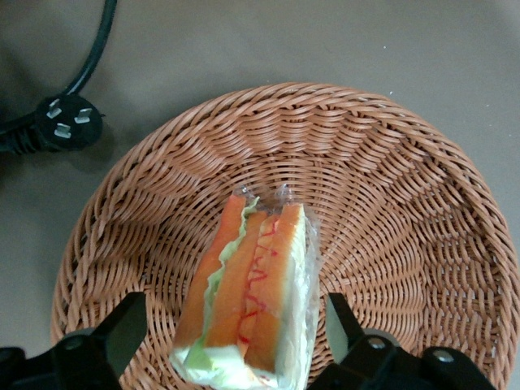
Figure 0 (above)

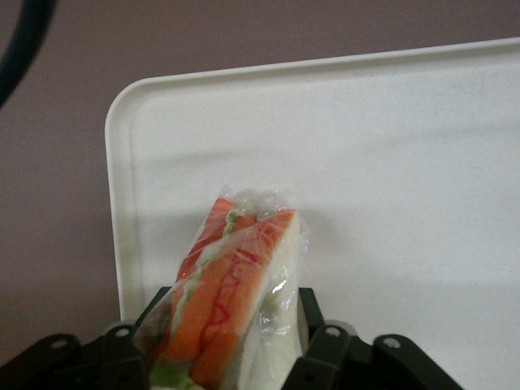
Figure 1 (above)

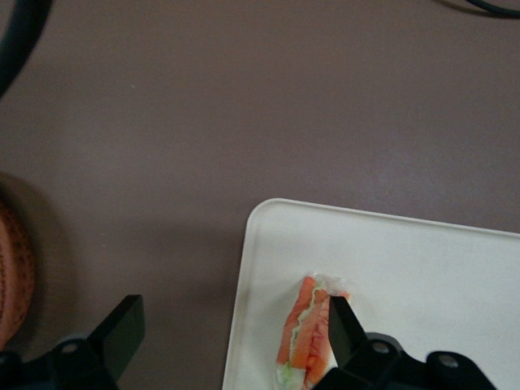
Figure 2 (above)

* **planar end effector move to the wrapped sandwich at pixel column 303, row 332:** 2 inches to the right, 3 inches down.
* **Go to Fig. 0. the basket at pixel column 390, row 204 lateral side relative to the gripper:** Right.
